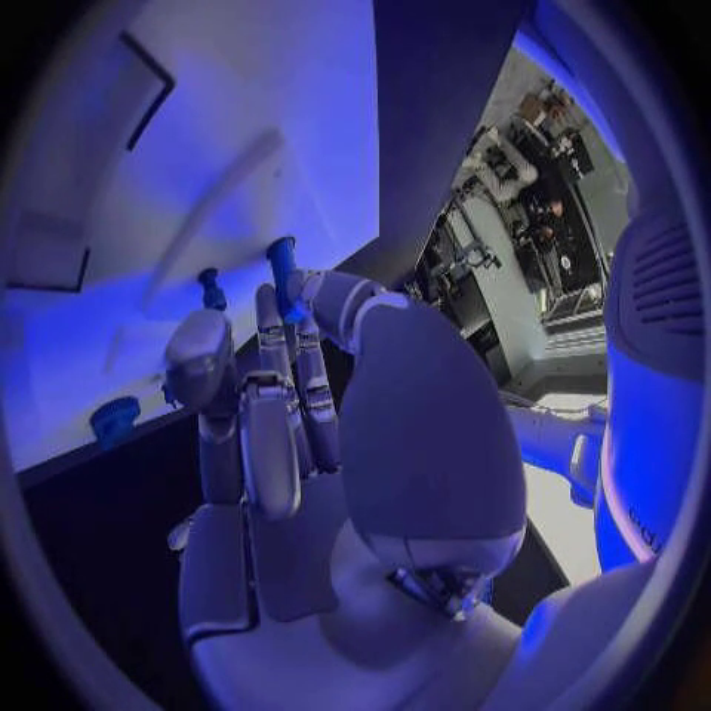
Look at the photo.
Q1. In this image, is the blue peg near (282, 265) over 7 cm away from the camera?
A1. Yes.

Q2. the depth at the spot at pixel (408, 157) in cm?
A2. About 11.8 cm.

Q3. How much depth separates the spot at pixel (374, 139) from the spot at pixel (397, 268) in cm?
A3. About 31.4 cm.

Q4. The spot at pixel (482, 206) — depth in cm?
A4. About 196.4 cm.

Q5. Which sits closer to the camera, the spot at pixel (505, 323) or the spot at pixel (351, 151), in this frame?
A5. The spot at pixel (351, 151).

